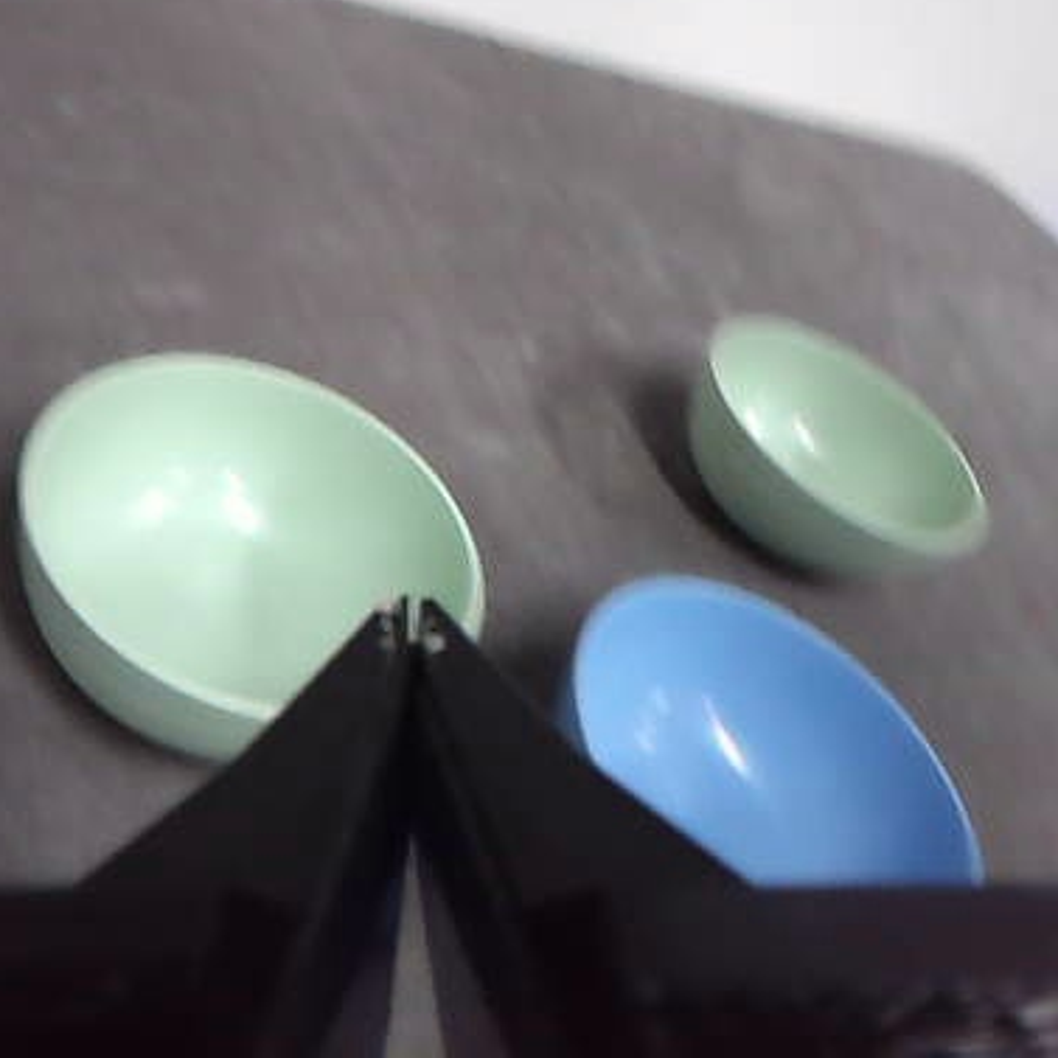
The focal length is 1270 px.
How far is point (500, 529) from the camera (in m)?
0.497
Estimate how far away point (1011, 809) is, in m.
0.502
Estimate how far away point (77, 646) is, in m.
0.322
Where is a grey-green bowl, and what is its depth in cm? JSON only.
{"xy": [834, 447], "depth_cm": 61.1}
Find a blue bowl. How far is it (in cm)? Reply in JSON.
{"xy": [770, 733], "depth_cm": 43.3}
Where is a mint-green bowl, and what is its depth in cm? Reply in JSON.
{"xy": [248, 545], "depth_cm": 41.9}
